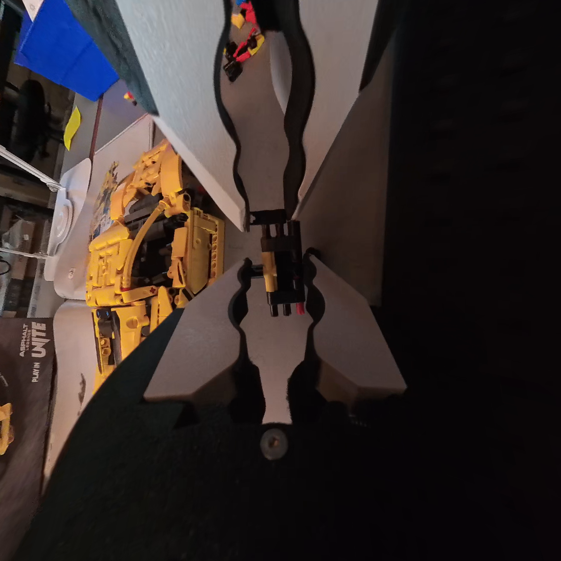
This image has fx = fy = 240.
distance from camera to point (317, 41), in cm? 7 cm
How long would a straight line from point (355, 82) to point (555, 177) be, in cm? 8 cm
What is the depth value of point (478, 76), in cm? 11 cm
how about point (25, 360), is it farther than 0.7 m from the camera no
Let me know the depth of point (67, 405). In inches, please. 13 in
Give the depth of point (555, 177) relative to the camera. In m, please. 0.09 m
